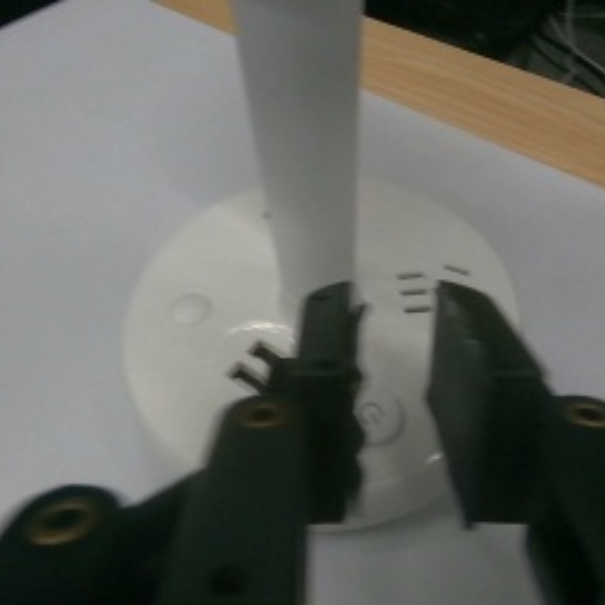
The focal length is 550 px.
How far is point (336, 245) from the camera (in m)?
0.133
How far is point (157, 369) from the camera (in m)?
0.148
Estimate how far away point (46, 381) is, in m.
0.181
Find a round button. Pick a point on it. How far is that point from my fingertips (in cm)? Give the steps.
Where the fingertips would meet: at (382, 334), depth ≈ 11.2 cm
Round button: at (379, 409), depth ≈ 13.8 cm
Ahead = object depth − fingertip depth = 13.8 − 11.2 = 2.6 cm
Right of the fingertips ≈ 0.1 cm
Down from the fingertips ≈ 2.0 cm
Straight-line distance = √(ahead² + right² + down²) = √(2.6² + 0.1² + 2.0²) = 3.3 cm
